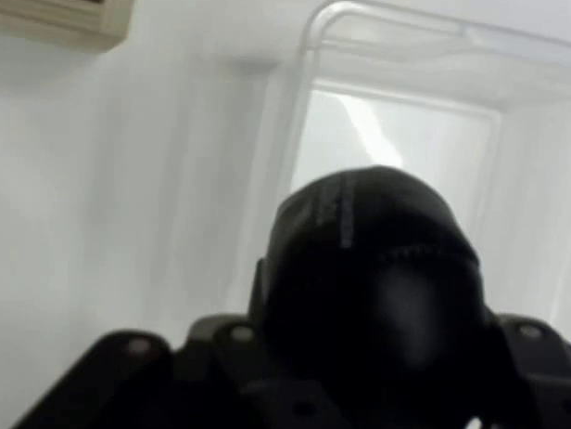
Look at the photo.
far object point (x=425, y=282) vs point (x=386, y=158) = point (x=386, y=158)
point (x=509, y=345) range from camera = 12.7 centimetres
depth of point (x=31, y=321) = 36.8 centimetres
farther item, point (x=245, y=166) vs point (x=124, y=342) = point (x=245, y=166)
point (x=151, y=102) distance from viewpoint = 36.7 centimetres
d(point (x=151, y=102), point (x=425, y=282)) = 26.7 centimetres
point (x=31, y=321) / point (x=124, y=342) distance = 27.8 centimetres
